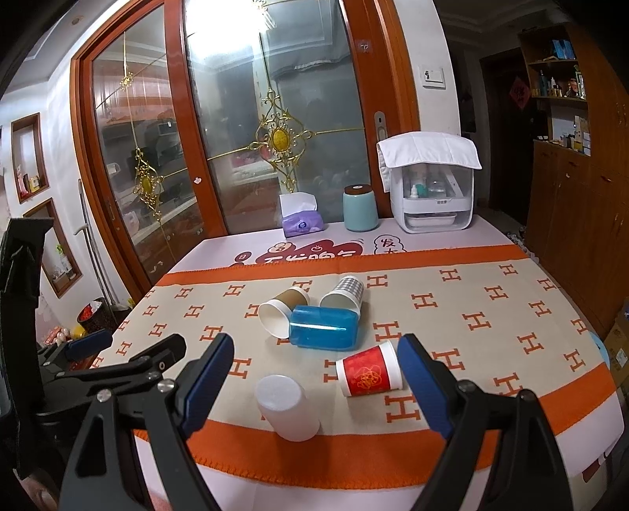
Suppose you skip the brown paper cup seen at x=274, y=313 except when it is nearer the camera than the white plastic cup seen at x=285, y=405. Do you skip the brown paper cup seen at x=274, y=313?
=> yes
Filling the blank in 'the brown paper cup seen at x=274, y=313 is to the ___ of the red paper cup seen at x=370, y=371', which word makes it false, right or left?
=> right
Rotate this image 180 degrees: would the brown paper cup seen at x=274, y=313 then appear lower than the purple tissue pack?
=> no
